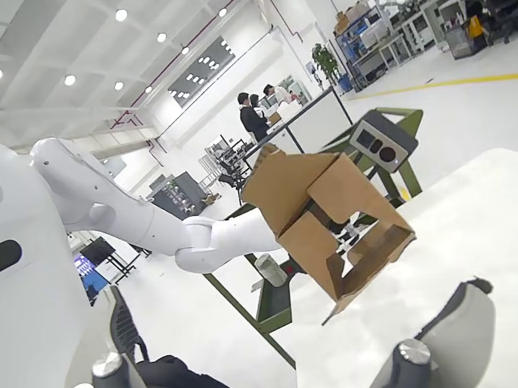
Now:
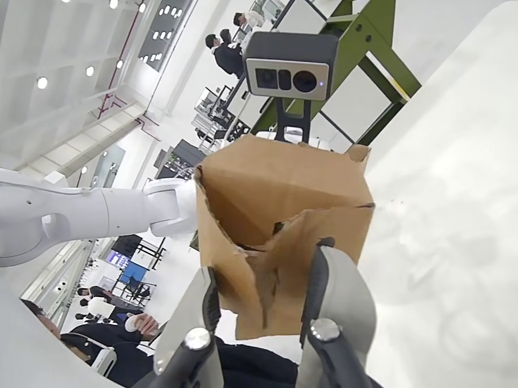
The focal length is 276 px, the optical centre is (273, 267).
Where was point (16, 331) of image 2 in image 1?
[70, 289]
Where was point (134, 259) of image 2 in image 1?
[99, 268]
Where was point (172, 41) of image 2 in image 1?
[202, 87]
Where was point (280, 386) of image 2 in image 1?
out of view
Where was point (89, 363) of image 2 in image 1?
hidden
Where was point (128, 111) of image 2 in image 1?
[142, 131]
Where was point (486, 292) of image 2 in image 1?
hidden
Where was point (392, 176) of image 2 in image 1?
hidden
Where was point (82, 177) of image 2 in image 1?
hidden
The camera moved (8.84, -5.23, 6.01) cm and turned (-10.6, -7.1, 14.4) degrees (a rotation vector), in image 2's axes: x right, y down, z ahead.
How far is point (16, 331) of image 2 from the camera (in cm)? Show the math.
Match in image 1: (70, 289)
Lens distortion: too large to triangulate
Depth by eye ≈ 28.5 cm
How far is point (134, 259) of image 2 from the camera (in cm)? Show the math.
Match in image 1: (99, 268)
Lens distortion: small
Without the rotation = (99, 268) rotated by (10.6, 7.1, -14.4) degrees = (142, 255)
Disparity in x = 142 − 134 = 8 px, too small to triangulate
Depth by eye ≈ 444.7 cm
